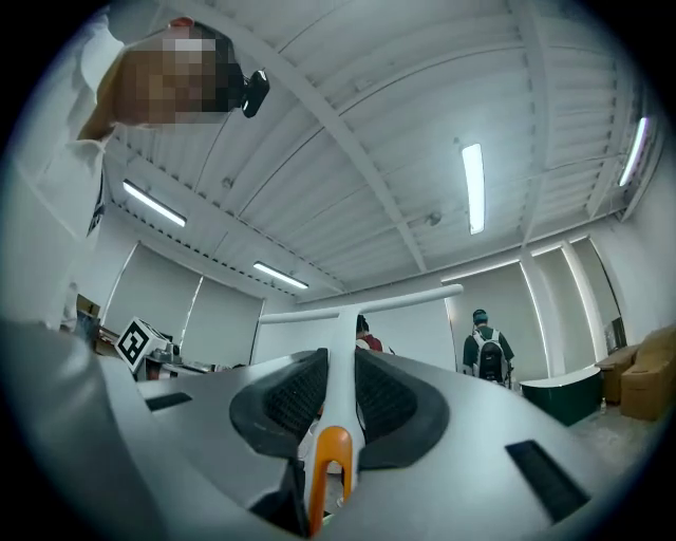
Q: Please tell me the depth of the surface at (193, 231) as seen from the camera. I need it in feet.
A: 7.6ft
Q: Please tell me the depth of the surface at (319, 166) as seen from the camera. I need it in feet.
A: 4.8ft
Q: Please tell me the depth of the surface at (467, 311) as seen from the camera. I need it in feet.
A: 7.5ft
